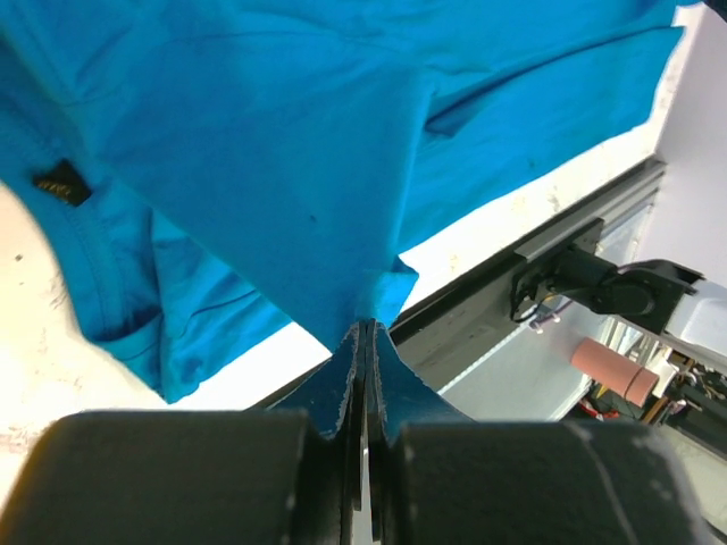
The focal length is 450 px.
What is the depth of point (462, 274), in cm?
44.9
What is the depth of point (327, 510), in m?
0.055
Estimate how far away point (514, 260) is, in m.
0.505
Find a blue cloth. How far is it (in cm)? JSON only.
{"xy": [266, 148], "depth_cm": 17.0}
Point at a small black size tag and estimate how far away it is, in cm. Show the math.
Position in the image: (61, 182)
Endpoints: (52, 194), (78, 173)
Size in pixels = sqrt((78 - 52)^2 + (194 - 173)^2) = 33 px
True size: about 1.3 cm
Distance = focal length * true size / size in pixels = 450 * 1.3 / 33 = 17.7 cm
